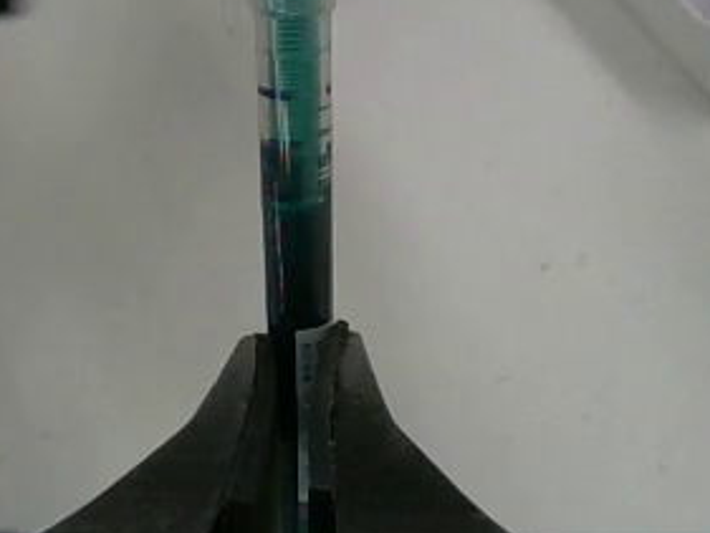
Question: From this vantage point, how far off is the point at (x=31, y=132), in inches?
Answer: Roughly 18.1 in.

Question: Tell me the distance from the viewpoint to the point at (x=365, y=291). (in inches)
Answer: Roughly 14.0 in.

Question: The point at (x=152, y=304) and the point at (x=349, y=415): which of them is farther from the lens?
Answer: The point at (x=152, y=304) is more distant.

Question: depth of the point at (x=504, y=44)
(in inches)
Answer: It's roughly 14.1 in from the lens.

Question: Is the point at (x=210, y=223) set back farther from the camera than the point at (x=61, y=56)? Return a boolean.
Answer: false

